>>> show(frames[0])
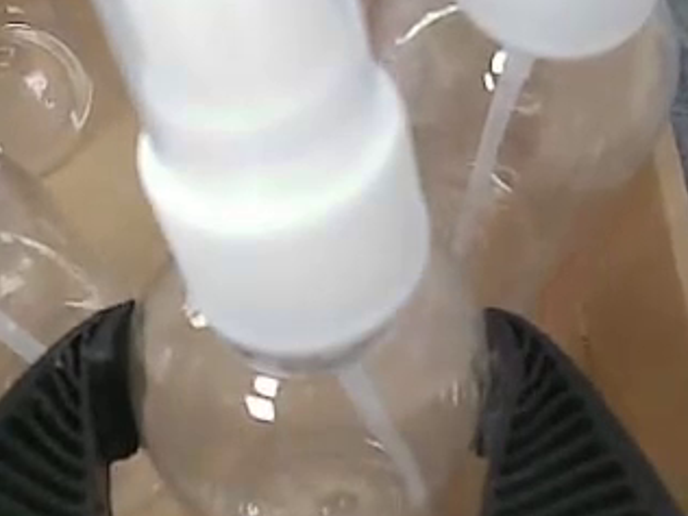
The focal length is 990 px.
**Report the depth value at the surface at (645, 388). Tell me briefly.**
Looks like 19.0 cm.

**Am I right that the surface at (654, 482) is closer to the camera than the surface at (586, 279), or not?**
Yes.

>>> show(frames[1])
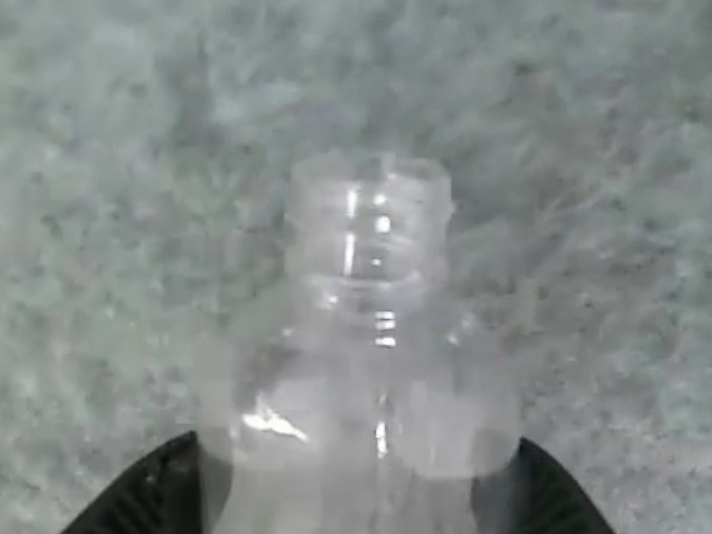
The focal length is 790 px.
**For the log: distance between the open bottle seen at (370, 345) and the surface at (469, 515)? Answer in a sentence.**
It comes to 3.2 cm.

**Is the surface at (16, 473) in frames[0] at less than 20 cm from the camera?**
Yes.

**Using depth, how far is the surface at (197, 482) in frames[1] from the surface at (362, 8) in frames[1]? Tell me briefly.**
Around 7.1 cm.

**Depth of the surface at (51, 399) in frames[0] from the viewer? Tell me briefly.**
Close to 11.1 cm.

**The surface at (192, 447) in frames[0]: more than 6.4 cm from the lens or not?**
Yes.

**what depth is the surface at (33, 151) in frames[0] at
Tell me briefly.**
Roughly 22.9 cm.

